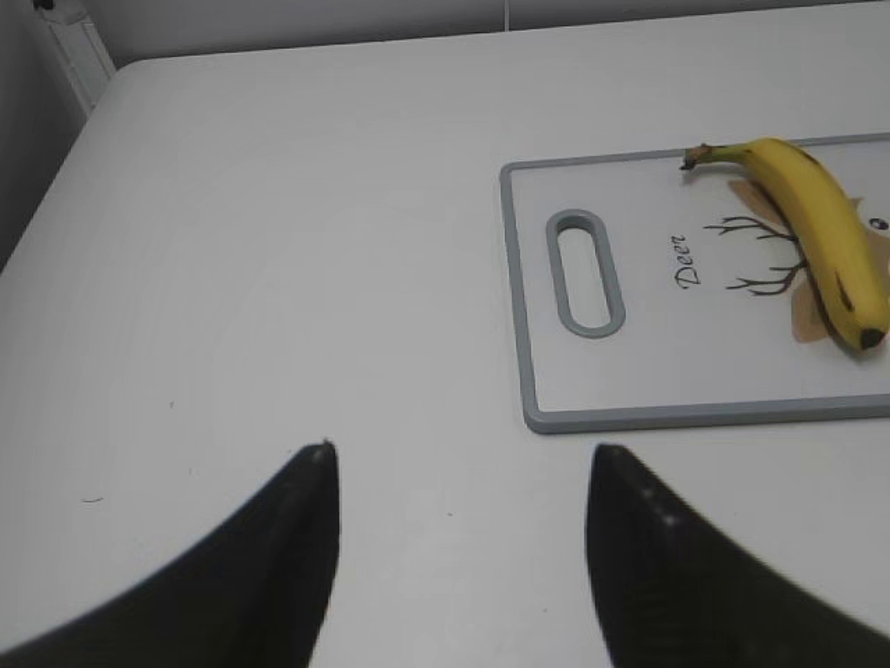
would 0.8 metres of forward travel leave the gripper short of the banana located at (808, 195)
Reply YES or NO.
NO.
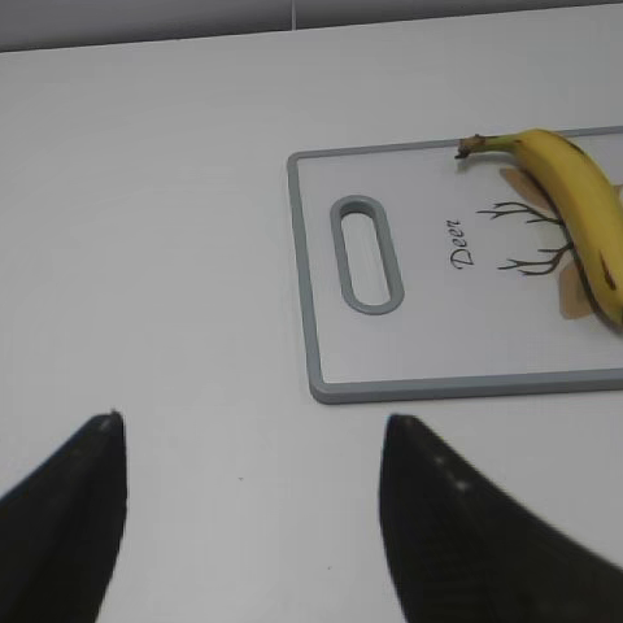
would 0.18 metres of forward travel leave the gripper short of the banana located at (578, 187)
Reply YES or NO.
YES.
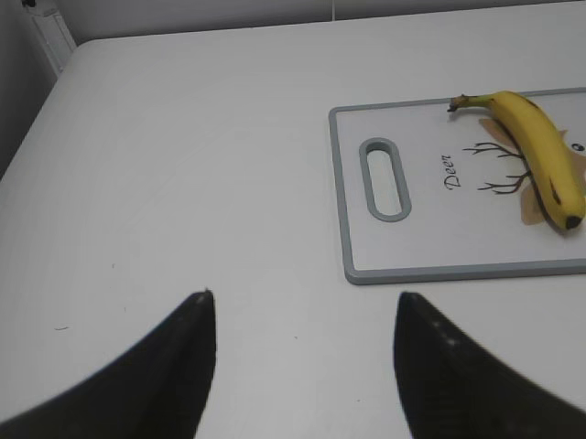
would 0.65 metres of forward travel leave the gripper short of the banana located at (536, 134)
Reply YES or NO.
NO.
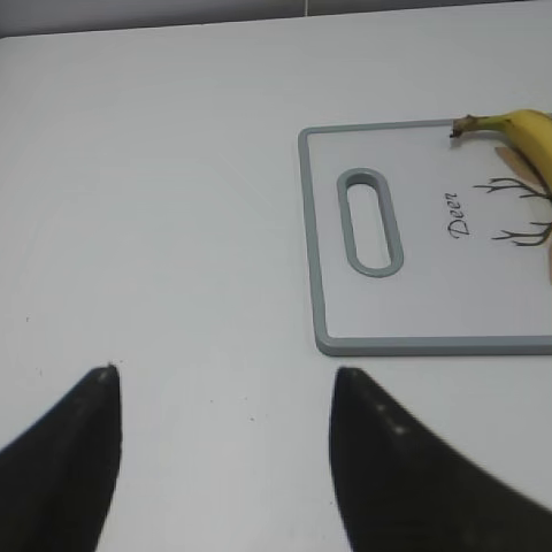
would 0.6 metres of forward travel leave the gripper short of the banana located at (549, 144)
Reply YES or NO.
NO.
